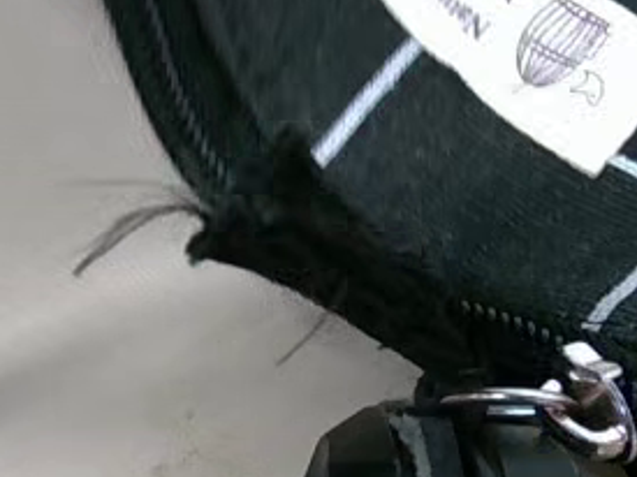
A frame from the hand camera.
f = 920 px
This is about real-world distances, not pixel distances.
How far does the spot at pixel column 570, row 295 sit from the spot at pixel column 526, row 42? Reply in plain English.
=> In the real scene, the spot at pixel column 526, row 42 and the spot at pixel column 570, row 295 are separated by 31mm, point to point.
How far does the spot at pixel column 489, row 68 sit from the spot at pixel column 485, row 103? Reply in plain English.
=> In the real scene, the spot at pixel column 485, row 103 and the spot at pixel column 489, row 68 are separated by 5mm, point to point.
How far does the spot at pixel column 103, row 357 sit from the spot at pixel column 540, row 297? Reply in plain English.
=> In the real scene, the spot at pixel column 540, row 297 and the spot at pixel column 103, row 357 are separated by 57mm, point to point.
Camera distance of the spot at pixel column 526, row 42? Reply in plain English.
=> The spot at pixel column 526, row 42 sits 108mm from the camera.
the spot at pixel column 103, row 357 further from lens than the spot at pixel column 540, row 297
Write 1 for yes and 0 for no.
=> 1
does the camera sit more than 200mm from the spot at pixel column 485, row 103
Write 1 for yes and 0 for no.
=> 0
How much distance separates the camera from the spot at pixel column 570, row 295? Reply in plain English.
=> The spot at pixel column 570, row 295 appears at a camera distance of 95mm.
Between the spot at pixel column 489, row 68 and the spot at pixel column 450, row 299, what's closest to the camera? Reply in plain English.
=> Weighing the spot at pixel column 489, row 68 against the spot at pixel column 450, row 299 for camera distance, the nearer is the spot at pixel column 450, row 299.
